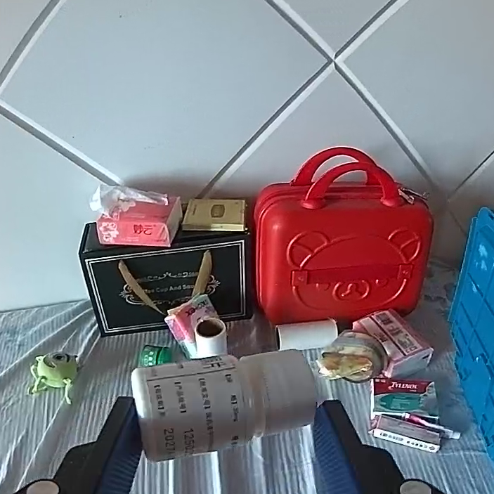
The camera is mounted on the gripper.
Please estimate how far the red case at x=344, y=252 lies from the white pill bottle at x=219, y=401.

Approx. 58.7 cm

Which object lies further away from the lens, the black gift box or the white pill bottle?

The black gift box

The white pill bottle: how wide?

Approx. 2.5 cm

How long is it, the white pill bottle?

Approx. 5.0 cm

